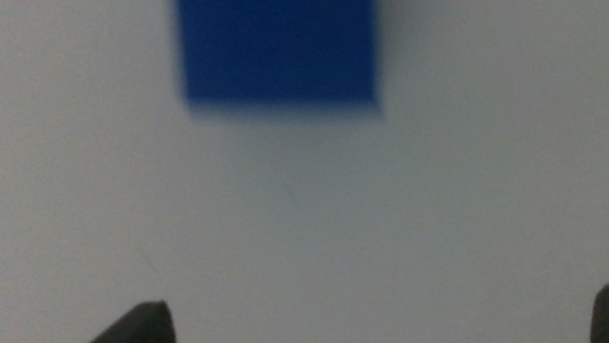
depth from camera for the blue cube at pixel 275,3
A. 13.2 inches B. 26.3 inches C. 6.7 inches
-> C. 6.7 inches
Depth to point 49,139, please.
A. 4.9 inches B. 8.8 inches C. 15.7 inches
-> B. 8.8 inches
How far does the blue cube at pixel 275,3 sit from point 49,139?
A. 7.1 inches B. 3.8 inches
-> B. 3.8 inches
